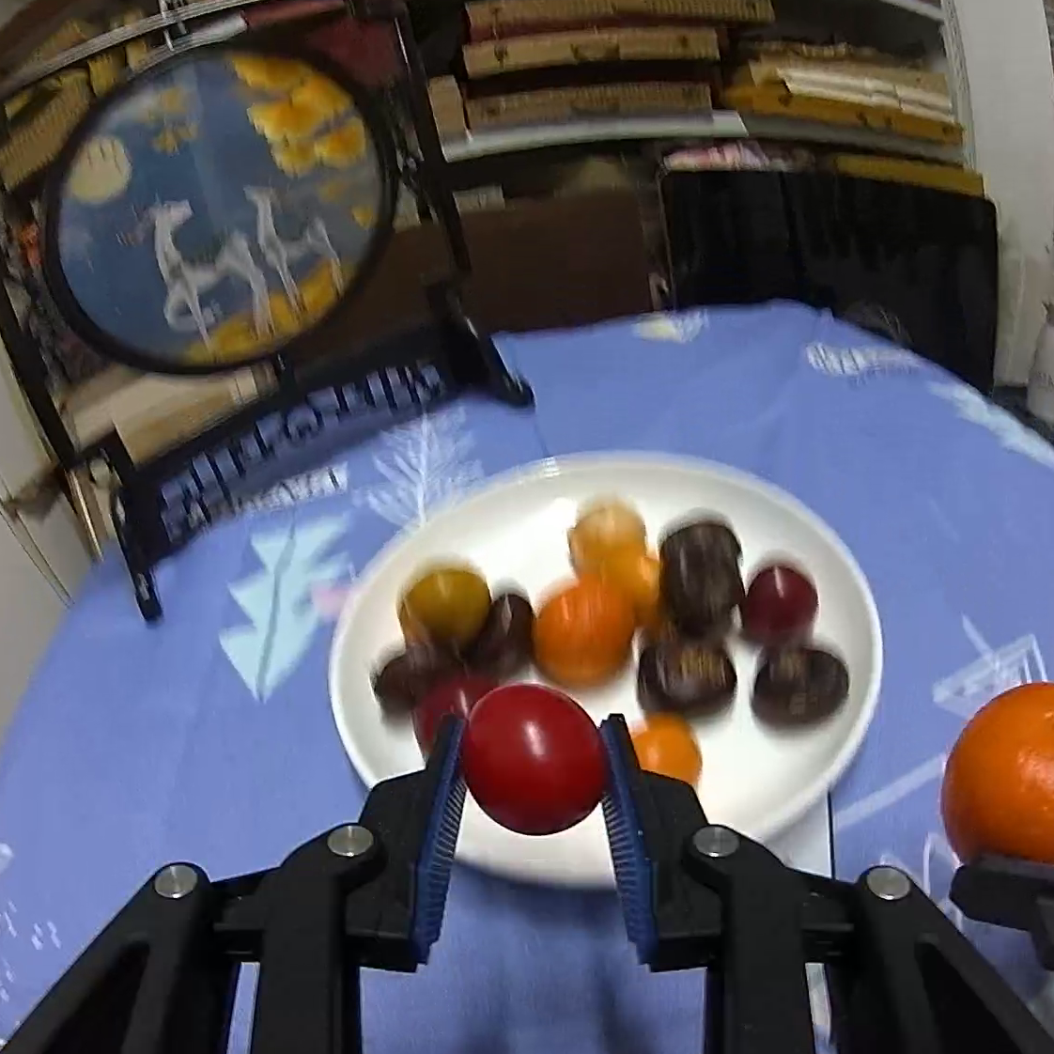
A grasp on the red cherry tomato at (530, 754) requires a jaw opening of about 2.7 centimetres.
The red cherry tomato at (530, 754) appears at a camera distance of 10.1 centimetres.
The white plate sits 20.8 centimetres from the camera.
